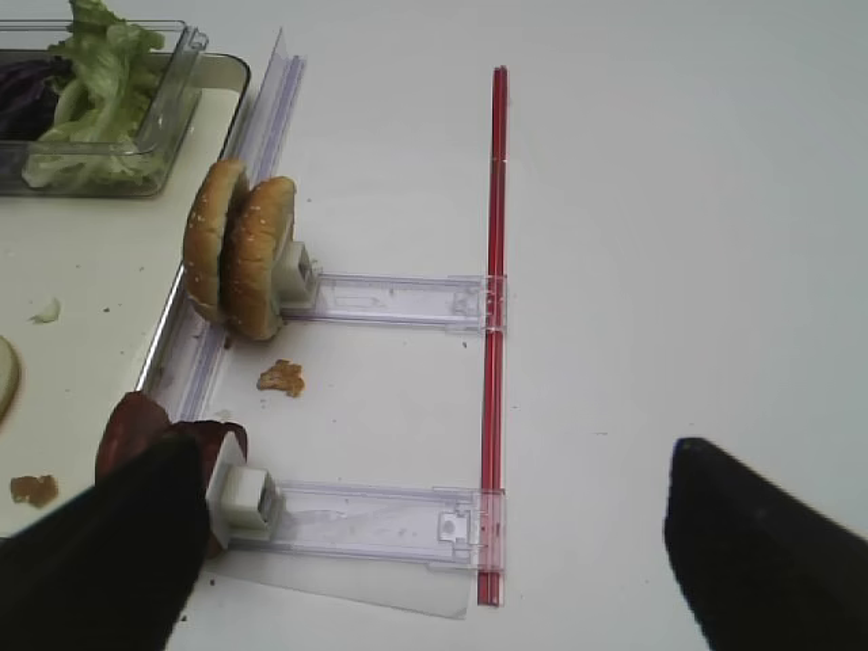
Q1. What left-right shift would put the TCP in line with the lettuce near (103, 102) (centimetres)?
A1. 22.3 cm left

Q2. What left-right shift would put the TCP in line with the tray near (103, 257) (centimetres)?
A2. 21.0 cm left

Q3. What left-right shift would put the TCP in line with the crumb near (285, 376) (centimetres)?
A3. 8.4 cm left

